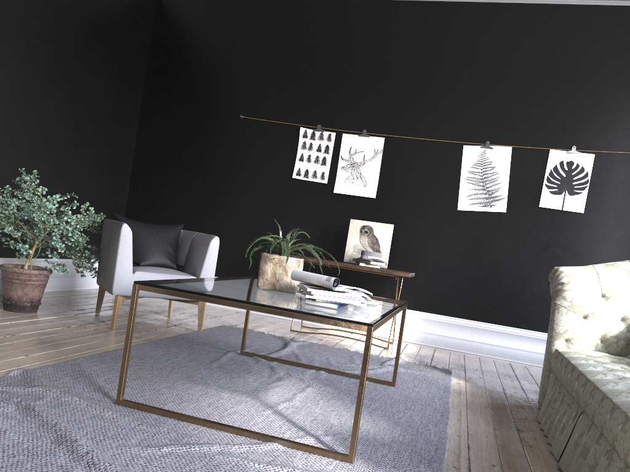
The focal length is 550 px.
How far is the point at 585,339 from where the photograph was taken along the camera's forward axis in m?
3.42

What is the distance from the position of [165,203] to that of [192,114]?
3.57 ft

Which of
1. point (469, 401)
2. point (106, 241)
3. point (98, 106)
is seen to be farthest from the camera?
point (98, 106)

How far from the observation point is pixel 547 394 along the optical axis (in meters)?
3.28

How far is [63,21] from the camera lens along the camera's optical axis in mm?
5152

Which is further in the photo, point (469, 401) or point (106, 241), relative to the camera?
point (106, 241)

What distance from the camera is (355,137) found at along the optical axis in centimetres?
581

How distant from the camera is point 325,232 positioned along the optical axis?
5.86m

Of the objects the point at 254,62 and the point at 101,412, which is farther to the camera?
the point at 254,62

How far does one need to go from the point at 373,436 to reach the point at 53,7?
4772mm

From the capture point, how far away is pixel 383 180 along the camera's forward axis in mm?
5715

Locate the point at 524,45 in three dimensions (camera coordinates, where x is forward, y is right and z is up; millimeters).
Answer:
(5401, 2074, 1999)

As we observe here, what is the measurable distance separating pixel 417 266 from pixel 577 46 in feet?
8.61

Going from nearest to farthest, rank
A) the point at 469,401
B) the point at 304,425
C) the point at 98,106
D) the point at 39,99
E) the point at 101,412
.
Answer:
the point at 101,412 → the point at 304,425 → the point at 469,401 → the point at 39,99 → the point at 98,106

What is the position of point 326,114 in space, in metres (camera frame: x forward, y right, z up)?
(5.90, 0.13, 1.43)

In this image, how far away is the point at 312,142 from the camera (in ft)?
19.4

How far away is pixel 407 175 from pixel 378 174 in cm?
31

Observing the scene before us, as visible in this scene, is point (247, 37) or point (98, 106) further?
point (247, 37)

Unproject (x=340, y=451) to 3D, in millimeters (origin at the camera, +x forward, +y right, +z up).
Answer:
(2271, 106, -852)

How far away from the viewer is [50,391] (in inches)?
96.3

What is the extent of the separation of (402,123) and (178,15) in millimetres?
2992

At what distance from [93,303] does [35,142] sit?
5.18 ft

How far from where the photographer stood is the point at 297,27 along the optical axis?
602 centimetres
